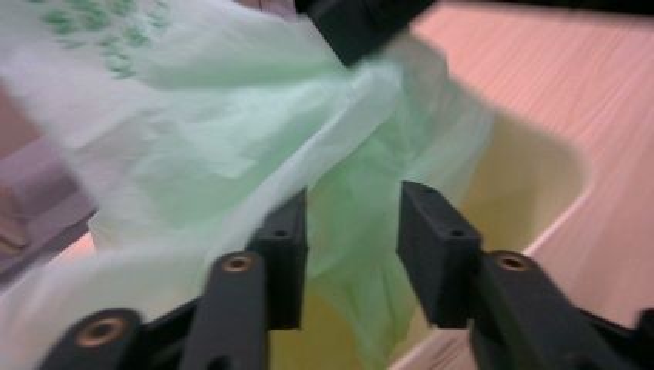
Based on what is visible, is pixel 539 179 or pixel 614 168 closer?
pixel 539 179

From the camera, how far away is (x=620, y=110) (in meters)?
0.33

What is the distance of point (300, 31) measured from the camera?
0.420 ft

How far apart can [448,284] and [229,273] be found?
0.154ft

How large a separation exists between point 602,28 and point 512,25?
0.10 metres

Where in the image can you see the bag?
[232,131]

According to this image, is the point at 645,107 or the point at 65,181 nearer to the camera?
the point at 645,107

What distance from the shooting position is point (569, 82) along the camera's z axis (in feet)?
1.21

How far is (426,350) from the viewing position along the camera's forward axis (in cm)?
8.8

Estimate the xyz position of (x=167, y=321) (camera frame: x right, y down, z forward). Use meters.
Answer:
(-0.030, 0.026, 0.063)

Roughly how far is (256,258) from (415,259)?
43 mm

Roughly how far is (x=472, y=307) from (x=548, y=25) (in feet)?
1.73

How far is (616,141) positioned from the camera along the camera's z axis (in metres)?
0.30

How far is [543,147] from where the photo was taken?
0.491 feet

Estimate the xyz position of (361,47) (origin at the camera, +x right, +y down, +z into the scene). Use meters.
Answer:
(0.013, -0.048, 0.115)

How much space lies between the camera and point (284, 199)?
97 millimetres

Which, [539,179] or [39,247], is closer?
[539,179]

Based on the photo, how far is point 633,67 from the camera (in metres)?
0.36
